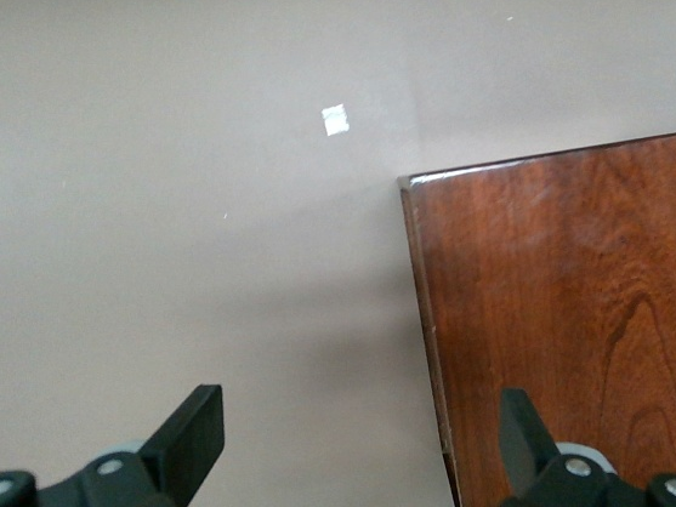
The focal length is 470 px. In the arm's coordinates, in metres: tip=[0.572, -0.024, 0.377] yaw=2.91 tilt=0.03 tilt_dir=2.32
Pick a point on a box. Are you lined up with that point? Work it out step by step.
Box: pixel (595, 313)
Spot straight below the gripper: (374, 240)
Error right in the picture ~ 0.165 m
Error up in the picture ~ -0.029 m
Picture right, in the arm's axes = (cos(yaw), sin(yaw)) = (cos(2.91), sin(2.91)) = (-0.973, 0.230)
Picture up, in the arm's axes = (-sin(yaw), cos(yaw)) = (-0.230, -0.973)
Move = error right * picture right + error up * picture up = 0.165 * (-0.973, 0.230) + (-0.029) * (-0.230, -0.973) = (-0.154, 0.066) m
New position = tip + move = (0.572, -0.024) + (-0.154, 0.066) = (0.418, 0.042) m
Distance to move = sqrt((-0.154)**2 + 0.066**2) = 0.168 m
Lined up (within 0.02 m)? 0.168 >= 0.02, so no
